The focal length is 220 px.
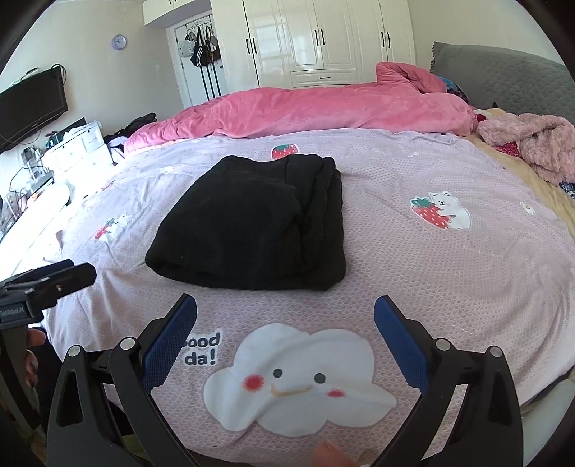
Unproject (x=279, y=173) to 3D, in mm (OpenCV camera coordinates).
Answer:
(-8, -82, 280)

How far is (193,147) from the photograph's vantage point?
0.60m

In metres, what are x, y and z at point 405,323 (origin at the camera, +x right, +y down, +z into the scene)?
(0.050, 0.036, 0.076)

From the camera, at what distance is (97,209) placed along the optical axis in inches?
16.87

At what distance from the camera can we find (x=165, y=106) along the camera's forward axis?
2419 millimetres

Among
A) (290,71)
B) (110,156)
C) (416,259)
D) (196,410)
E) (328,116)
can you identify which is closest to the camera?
(196,410)

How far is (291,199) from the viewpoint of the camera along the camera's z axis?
0.21 metres

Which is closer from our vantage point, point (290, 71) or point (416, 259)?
point (416, 259)

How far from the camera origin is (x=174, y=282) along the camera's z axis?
0.22 m

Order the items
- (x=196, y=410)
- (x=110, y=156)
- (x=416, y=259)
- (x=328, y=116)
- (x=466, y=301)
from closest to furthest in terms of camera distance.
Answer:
1. (x=196, y=410)
2. (x=466, y=301)
3. (x=416, y=259)
4. (x=328, y=116)
5. (x=110, y=156)

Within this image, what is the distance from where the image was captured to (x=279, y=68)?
206.1 cm

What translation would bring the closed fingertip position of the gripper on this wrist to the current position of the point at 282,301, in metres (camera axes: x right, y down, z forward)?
(-0.004, 0.020, 0.059)

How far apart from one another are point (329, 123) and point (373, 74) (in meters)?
2.42

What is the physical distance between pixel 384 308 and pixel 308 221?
12.1 cm

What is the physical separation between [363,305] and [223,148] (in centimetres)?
52.8

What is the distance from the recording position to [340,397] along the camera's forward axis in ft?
0.38

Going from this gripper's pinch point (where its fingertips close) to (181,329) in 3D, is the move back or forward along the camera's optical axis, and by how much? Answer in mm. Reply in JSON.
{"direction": "back", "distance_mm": 43}

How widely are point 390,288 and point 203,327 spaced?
6.74 inches

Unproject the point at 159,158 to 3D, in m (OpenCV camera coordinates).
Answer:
(-0.407, -0.252, 0.596)

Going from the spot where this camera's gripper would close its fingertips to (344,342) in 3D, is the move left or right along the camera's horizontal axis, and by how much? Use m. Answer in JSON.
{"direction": "right", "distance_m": 0.043}

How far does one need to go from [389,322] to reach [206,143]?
0.67 meters

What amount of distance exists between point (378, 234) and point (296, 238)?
4.28 inches

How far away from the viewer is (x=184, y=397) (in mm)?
127

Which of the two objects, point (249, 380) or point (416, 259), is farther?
point (416, 259)

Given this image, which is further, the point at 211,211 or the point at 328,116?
the point at 328,116

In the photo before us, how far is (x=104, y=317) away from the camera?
0.607ft

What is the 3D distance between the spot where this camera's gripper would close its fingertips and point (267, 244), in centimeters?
6.4
